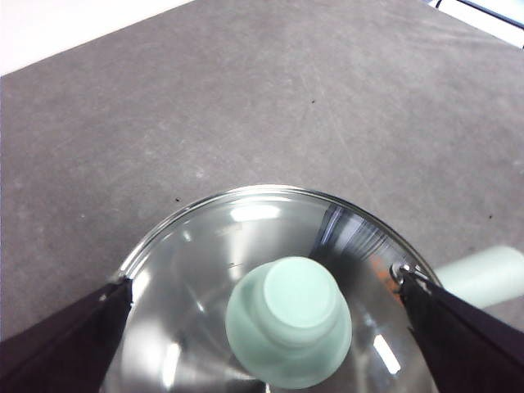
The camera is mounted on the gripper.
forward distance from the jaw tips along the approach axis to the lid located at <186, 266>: 4.9 cm
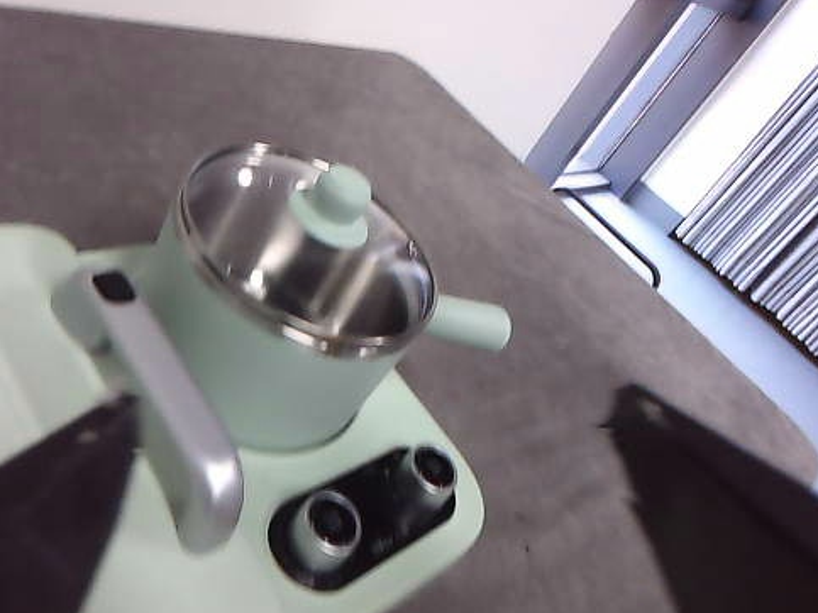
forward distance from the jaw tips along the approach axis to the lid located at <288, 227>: 27.8 cm
